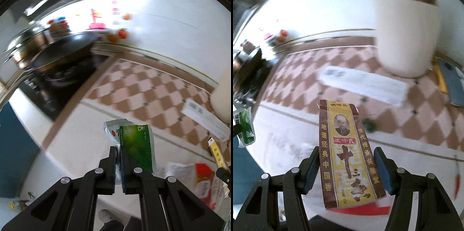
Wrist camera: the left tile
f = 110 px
What depth does the camera see the green sachet at column 137, row 144 at? Report lengths in inches. Round it. Answer: Approx. 5 inches
Is the gap between the camera and the worktop at column 84, row 142 smaller than 6.1 inches? Yes or no? Answer: No
For this image, is pixel column 72, row 77 less than 20 inches away from the camera? Yes or no? Answer: Yes
Pixel column 84, row 50 vs pixel column 97, row 162: how much deeper into the scene is the first? Report lengths in inches. Round it. Answer: Approx. 3 inches
How much further from the lens than pixel column 191, row 59 is pixel column 153, row 65? Report lengths in inches. Round it. Answer: Approx. 4 inches
